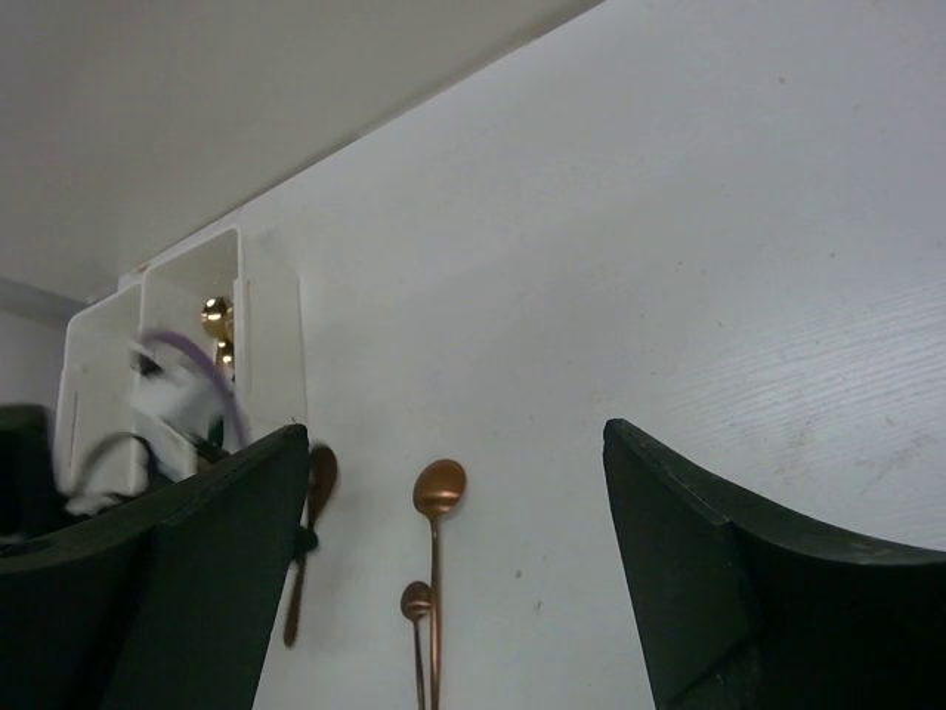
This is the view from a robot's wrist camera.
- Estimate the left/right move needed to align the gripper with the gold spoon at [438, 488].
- Left 0.025 m
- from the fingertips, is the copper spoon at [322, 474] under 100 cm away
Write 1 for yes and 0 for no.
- 1
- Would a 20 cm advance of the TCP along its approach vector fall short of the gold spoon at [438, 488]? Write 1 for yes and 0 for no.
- 0
